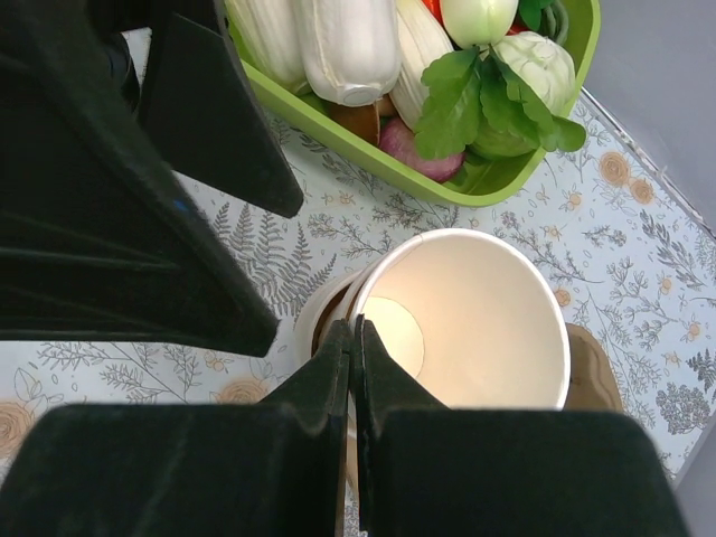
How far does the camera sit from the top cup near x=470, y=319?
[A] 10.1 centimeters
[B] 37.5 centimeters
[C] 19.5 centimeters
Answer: C
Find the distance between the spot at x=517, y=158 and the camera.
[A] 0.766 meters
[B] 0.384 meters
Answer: B
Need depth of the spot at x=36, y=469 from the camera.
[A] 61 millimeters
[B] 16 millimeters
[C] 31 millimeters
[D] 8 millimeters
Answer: C
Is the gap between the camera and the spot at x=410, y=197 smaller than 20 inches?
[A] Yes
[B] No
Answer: A
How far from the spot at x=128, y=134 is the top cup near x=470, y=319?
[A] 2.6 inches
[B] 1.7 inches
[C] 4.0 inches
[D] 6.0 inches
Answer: D
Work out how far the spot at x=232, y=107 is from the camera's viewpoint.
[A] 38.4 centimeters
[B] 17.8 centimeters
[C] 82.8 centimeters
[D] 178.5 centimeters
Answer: B
